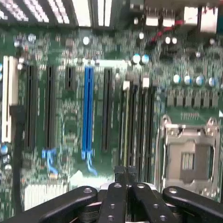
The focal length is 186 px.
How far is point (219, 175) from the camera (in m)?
0.218
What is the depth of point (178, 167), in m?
0.212
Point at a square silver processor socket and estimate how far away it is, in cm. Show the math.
Position in the image: (188, 157)
Edge pixels: (163, 155), (218, 157)
Size in pixels = √((218 − 163)² + (157 − 155)²) = 55 px
Real size ≈ 6.7 cm
Distance = focal length × real size ÷ size in pixels = 186 × 6.7 ÷ 55 = 22.7 cm
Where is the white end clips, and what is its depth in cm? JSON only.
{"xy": [126, 85], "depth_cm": 19.1}
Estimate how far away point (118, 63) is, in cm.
20.6
